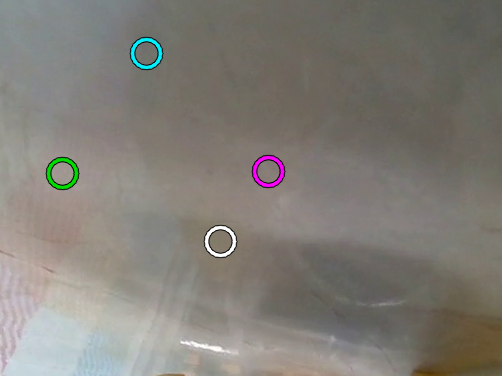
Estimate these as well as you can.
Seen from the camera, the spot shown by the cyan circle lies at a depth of 3.9 cm.
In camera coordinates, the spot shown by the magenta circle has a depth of 4.7 cm.
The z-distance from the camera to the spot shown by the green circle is 5.9 cm.
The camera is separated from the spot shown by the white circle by 6.2 cm.
